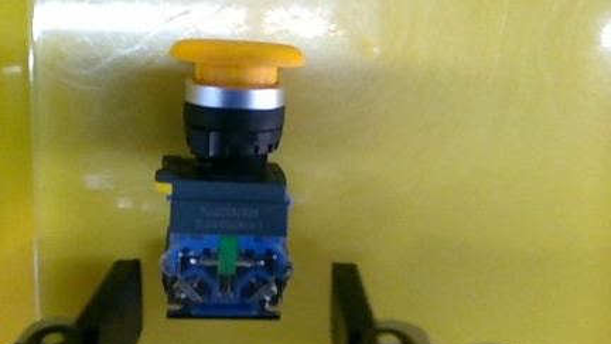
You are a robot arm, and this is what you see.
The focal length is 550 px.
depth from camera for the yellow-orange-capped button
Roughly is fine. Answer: 6 in
